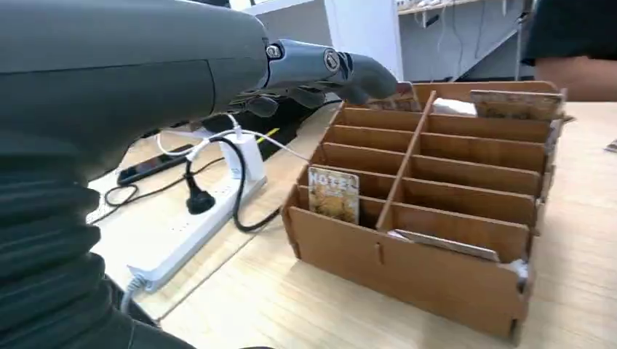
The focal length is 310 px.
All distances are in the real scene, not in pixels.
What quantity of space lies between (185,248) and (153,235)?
4.11 inches

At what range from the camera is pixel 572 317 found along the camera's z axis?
0.216 meters

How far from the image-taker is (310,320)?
10.40 inches

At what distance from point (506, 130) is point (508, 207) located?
6.9cm

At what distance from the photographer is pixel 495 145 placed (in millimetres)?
235

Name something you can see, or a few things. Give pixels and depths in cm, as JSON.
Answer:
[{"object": "card", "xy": [334, 194], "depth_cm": 27.0}]

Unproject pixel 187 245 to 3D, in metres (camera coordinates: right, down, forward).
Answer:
(-0.146, 0.080, 0.358)

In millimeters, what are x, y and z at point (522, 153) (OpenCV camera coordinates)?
(153, -17, 227)

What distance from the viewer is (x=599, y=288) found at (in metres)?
0.228

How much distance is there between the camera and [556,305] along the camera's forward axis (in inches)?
8.84

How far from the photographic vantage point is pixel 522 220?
20.9cm

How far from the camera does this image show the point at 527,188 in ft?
0.706

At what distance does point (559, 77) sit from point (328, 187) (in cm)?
56.8

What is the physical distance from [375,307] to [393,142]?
14.6cm

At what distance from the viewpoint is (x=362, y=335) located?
9.61 inches
